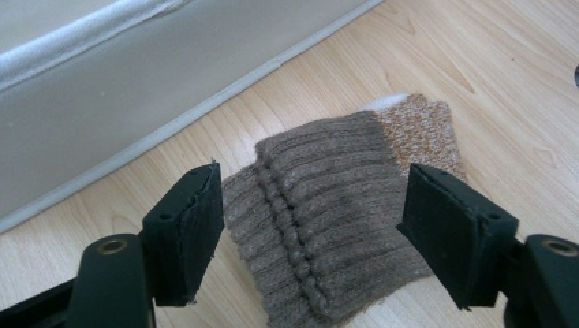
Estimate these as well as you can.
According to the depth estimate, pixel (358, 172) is fourteen centimetres from the camera.
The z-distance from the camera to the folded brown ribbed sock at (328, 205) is thirteen centimetres.
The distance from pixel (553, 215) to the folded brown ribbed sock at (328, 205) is twenty centimetres.
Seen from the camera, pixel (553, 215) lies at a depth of twenty-two centimetres.
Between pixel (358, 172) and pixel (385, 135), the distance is three centimetres.
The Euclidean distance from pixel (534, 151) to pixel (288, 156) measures twenty-two centimetres.
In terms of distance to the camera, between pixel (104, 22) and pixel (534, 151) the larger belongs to pixel (534, 151).
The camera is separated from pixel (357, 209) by thirteen centimetres.
